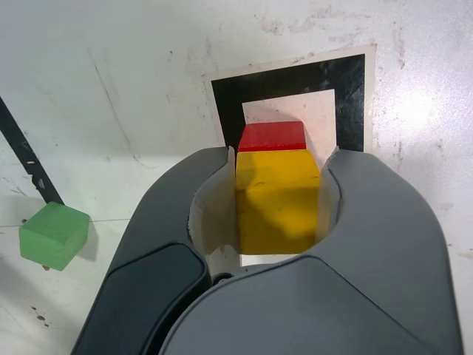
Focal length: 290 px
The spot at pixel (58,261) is 3.9 centimeters above the table.
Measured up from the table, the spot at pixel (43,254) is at 3.9 centimeters.
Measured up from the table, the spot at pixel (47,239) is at 3.6 centimeters.
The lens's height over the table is 19.7 centimeters.
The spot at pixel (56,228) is 2.5 centimeters above the table.
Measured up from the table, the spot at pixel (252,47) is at 0.0 centimeters.
